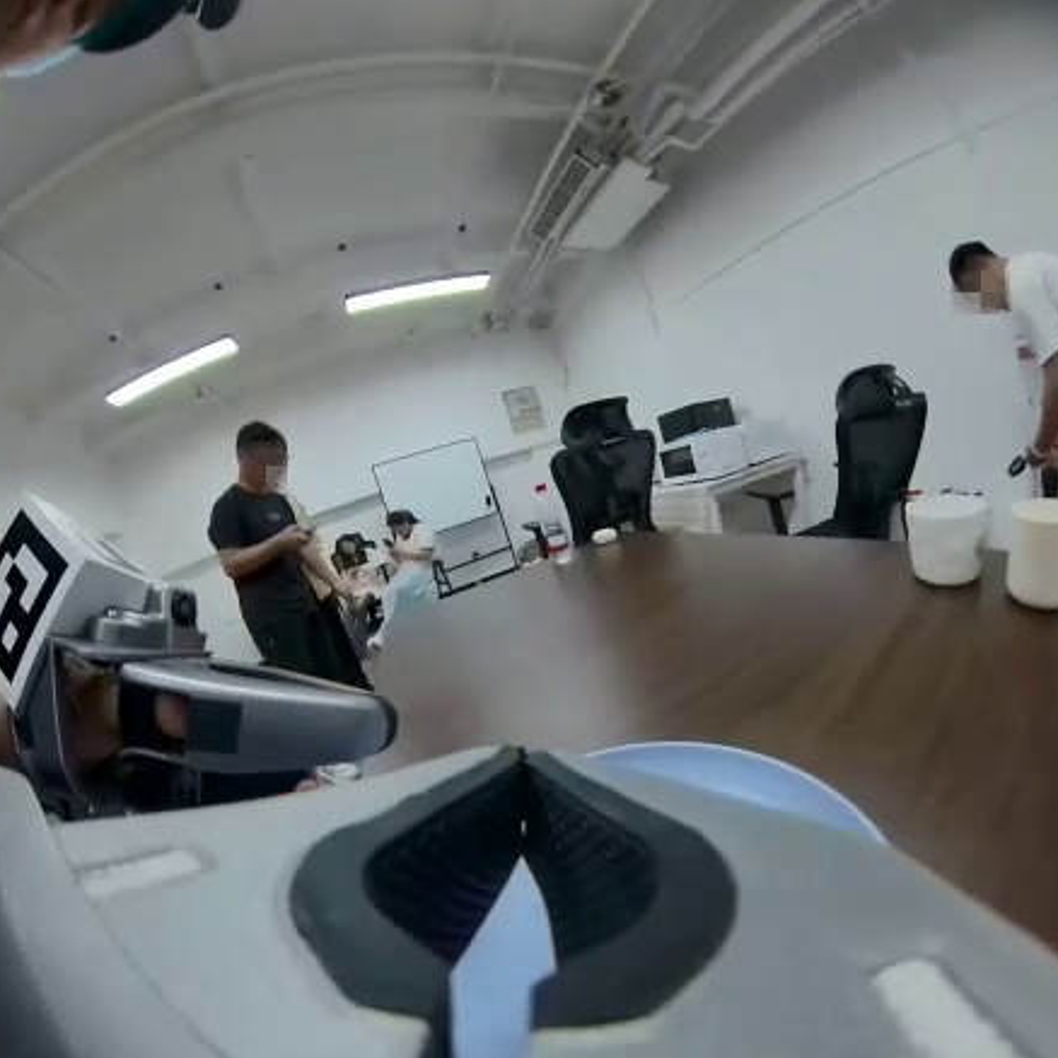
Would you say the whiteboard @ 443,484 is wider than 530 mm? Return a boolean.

true

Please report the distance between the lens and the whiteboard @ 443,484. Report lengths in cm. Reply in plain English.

The camera sees the whiteboard @ 443,484 at a depth of 417.0 cm.

